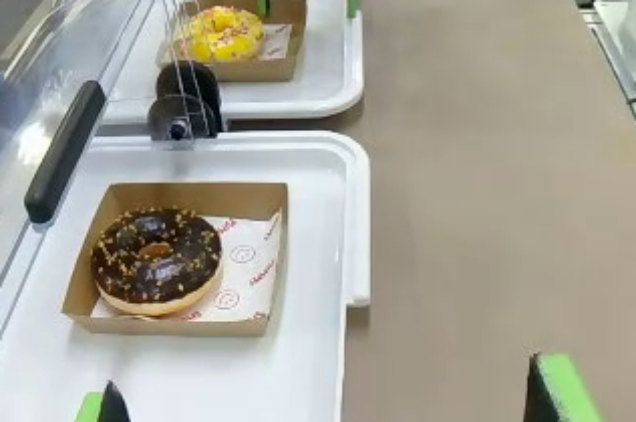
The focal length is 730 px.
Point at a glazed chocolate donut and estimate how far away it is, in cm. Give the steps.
Position in the image: (153, 262)
Opposite edges: (91, 263), (218, 263)
Apparent size = 218 - 91 = 127 px
Real size ≈ 8.9 cm
Distance from the camera = focal length * real size / apparent size = 730 * 8.9 / 127 = 51.2 cm
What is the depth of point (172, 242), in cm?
51.3
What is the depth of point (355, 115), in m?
0.655
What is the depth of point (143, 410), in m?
0.440
